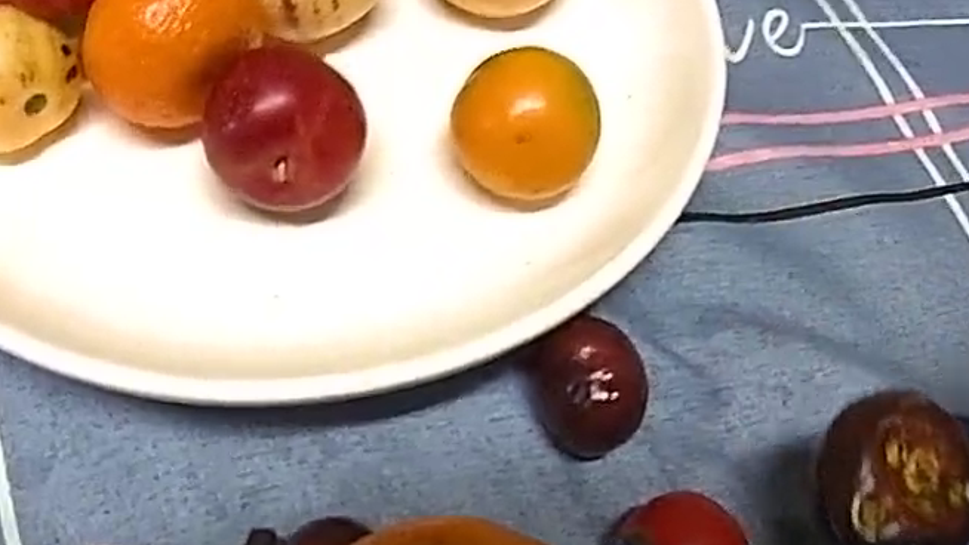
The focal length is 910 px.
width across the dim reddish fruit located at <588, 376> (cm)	3
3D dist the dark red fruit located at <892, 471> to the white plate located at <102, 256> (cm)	19
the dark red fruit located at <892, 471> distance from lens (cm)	17
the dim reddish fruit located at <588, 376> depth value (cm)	20
